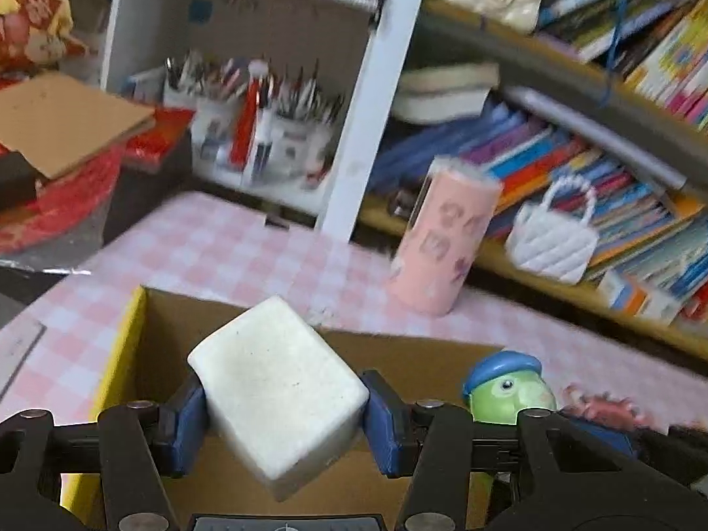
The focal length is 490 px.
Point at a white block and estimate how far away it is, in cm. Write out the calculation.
Position in the image: (279, 393)
Edges: (224, 436), (332, 349)
Size in pixels = √((332 - 224)² + (436 - 349)²) = 139 px
Physical size ≈ 4.0 cm
Depth = focal length × physical size / size in pixels = 490 × 4.0 / 139 = 14.1 cm
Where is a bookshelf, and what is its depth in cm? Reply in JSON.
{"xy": [681, 88], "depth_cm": 50.0}
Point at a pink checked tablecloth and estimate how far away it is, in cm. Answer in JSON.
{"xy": [223, 251], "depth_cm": 55.7}
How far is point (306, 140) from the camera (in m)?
0.772
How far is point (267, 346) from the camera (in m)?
0.144
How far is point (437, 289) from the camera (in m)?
0.526
